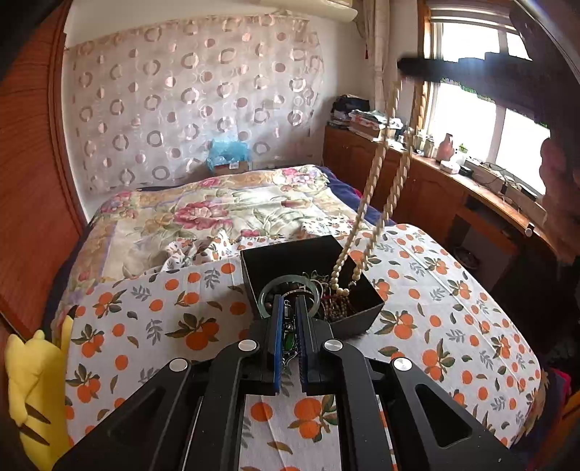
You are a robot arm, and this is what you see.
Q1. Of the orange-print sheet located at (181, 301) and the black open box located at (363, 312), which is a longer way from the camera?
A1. the orange-print sheet

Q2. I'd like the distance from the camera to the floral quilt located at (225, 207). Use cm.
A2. 104.3 cm

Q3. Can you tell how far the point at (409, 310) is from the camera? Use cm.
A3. 27.6 cm

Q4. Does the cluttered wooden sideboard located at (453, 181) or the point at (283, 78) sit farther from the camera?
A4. the point at (283, 78)

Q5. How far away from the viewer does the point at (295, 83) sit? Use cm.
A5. 161.5 cm

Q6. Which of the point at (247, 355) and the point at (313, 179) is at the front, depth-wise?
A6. the point at (247, 355)

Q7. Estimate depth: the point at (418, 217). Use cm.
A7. 133.9 cm

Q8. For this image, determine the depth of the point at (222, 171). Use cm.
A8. 166.9 cm

